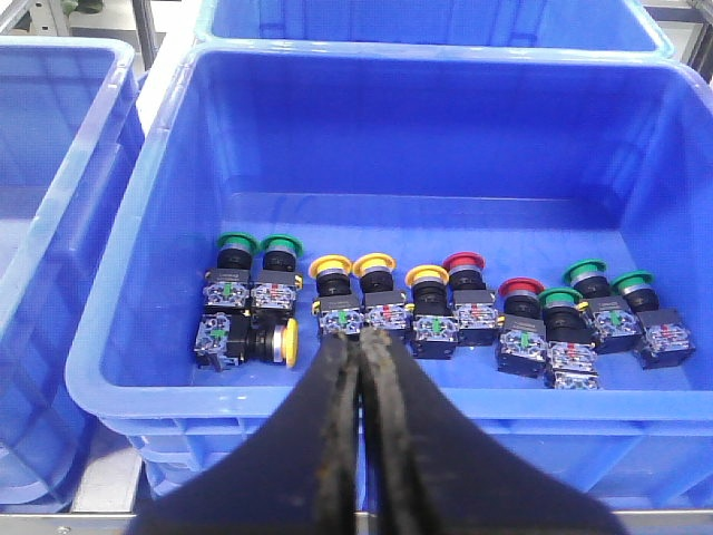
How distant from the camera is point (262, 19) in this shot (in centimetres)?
75.0

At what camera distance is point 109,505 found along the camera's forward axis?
0.35 m

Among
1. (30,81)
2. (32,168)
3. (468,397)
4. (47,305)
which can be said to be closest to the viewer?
(468,397)

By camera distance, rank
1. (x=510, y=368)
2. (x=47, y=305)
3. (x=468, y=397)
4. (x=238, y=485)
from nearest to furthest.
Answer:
(x=238, y=485), (x=468, y=397), (x=47, y=305), (x=510, y=368)

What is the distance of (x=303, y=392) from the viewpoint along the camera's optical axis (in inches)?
3.57

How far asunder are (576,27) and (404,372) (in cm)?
66.5

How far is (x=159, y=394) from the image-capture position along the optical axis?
0.821 feet

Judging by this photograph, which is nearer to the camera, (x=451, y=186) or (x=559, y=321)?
(x=559, y=321)

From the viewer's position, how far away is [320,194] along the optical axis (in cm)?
56.8

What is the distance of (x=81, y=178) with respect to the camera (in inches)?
13.63

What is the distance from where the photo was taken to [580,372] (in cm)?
41.4

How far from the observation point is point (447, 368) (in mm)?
442

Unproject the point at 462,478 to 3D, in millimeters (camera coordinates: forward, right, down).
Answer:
(63, 12, 27)

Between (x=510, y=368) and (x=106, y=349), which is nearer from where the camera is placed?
(x=106, y=349)

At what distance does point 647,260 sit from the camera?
1.655ft

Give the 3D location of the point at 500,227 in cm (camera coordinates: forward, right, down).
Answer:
(55.2, 14.5, -1.5)

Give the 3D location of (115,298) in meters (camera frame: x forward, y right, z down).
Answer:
(0.284, -0.125, 0.029)

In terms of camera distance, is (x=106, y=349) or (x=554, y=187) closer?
(x=106, y=349)

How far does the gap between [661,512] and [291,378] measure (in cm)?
27.1

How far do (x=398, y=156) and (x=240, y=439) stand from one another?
328mm

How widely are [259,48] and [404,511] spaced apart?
44.2cm

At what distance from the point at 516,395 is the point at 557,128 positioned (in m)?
0.33

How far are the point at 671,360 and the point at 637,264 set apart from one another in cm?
10.7
